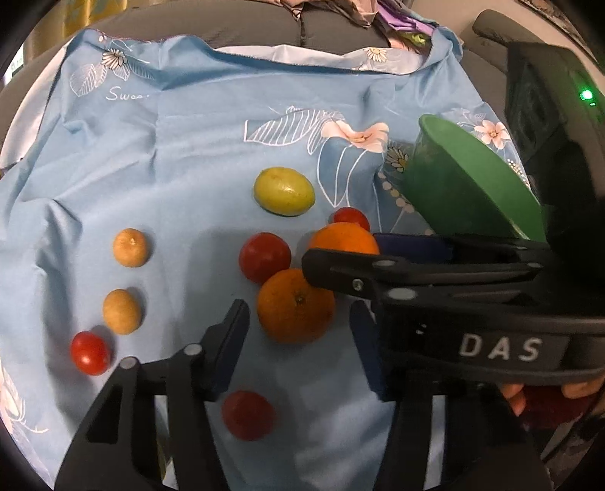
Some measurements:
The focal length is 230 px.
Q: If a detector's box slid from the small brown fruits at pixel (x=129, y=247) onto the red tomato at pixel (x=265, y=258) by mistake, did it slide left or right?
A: Right.
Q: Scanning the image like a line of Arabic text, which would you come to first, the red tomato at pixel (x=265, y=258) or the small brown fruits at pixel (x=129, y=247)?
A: The red tomato.
